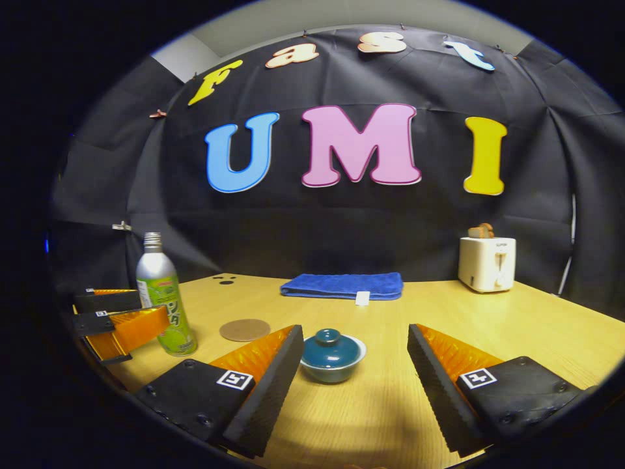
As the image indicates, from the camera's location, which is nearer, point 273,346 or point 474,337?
point 273,346

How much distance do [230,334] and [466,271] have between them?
668 millimetres

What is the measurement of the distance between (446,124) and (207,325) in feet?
2.982

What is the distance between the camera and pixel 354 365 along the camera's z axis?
0.178 m

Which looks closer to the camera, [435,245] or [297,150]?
[435,245]

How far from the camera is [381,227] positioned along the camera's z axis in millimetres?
661

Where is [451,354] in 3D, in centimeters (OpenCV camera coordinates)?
(7.1, 7.5, 7.6)

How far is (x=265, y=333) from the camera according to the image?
1.106 feet

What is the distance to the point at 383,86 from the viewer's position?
1.757 ft

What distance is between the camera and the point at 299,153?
68.7cm

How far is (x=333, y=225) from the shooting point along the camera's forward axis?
0.710 meters

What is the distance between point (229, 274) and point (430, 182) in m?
0.910

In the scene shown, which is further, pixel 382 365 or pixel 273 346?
pixel 382 365

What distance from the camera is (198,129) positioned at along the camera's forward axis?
0.758 meters

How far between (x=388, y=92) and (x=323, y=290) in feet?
2.557

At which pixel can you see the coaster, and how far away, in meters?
(244, 329), 0.348 meters

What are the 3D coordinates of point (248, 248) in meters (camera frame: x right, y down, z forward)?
(-0.265, 0.062, 0.827)

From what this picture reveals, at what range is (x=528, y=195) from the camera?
412mm
